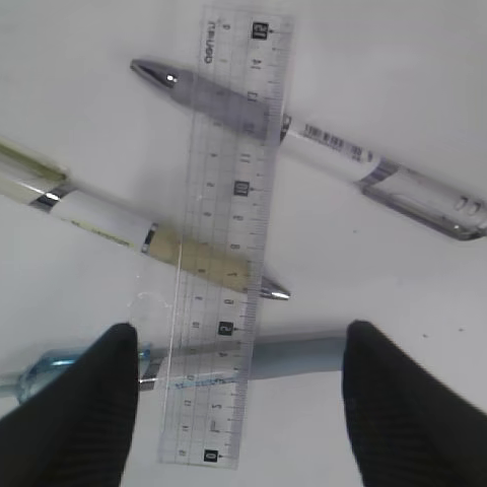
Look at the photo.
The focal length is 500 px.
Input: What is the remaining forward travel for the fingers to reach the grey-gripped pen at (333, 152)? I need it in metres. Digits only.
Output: 0.056
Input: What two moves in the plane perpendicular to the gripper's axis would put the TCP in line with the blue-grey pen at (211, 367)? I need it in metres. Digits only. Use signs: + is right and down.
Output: -0.010, 0.036
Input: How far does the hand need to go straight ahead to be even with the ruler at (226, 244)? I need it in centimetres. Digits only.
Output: 5.2
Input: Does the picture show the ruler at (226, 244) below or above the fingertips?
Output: Above.
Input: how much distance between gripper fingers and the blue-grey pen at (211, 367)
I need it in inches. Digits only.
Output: 2.3
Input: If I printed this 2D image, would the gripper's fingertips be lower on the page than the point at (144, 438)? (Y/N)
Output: N.
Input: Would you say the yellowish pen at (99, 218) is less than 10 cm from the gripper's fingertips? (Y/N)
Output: Y.
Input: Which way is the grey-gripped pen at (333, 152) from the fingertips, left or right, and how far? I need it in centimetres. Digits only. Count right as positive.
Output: 3.0
